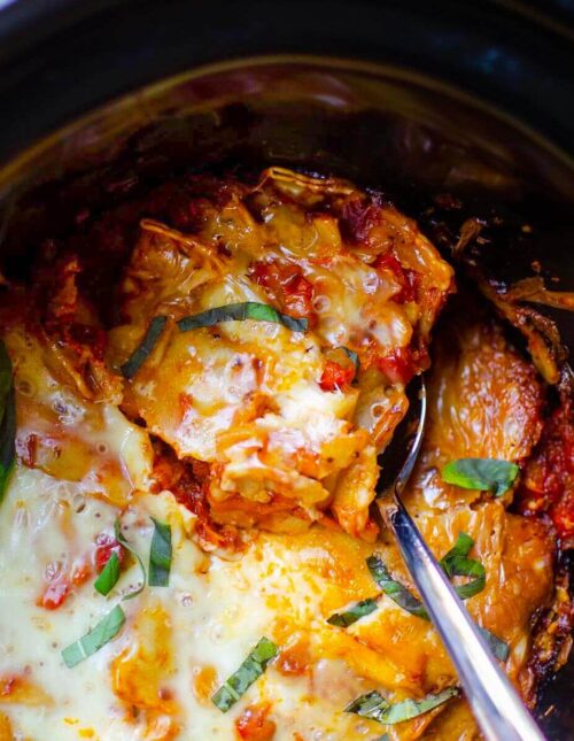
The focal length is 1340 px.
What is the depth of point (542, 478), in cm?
38.2
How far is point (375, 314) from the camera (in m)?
0.353
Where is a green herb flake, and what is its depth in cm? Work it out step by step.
Location: (241, 316)
Opposite edges: (179, 319), (307, 319)
Size in the image = 307 - 179 = 128 px
True size: about 3.4 cm
Distance from the camera = focal length * true size / size in the image = 1340 * 3.4 / 128 = 35.6 cm
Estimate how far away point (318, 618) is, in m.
0.357
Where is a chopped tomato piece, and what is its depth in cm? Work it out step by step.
Location: (286, 287)
Opposite edges: (258, 262), (313, 315)
Size in the image = sqrt((313 - 258)^2 + (315 - 262)^2) = 76 px
True size: about 2.0 cm
Distance from the camera = focal length * true size / size in the image = 1340 * 2.0 / 76 = 35.3 cm
